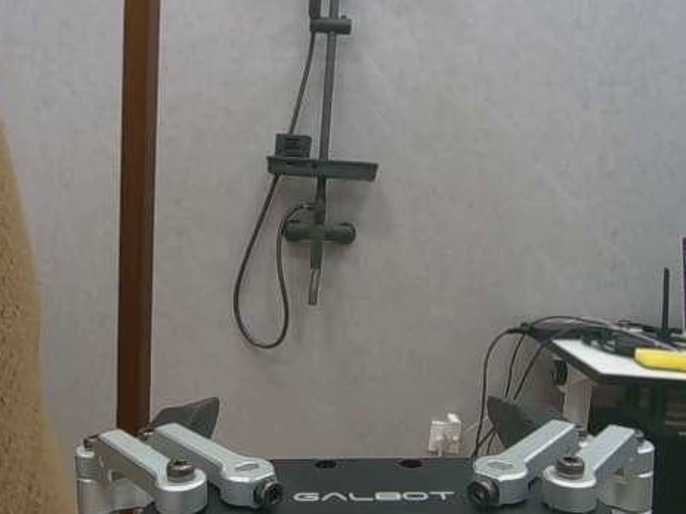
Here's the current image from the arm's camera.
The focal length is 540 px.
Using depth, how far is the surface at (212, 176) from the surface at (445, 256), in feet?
2.2 ft
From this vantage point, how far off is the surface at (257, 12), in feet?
4.6 ft
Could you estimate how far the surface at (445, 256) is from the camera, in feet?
4.9 ft
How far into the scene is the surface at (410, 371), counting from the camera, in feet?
4.9 ft
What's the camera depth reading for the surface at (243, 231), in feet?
4.8 ft
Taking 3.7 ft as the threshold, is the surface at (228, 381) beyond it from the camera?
yes
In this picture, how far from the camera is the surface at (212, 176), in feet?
4.7 ft
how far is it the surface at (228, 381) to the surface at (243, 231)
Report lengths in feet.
1.4 ft
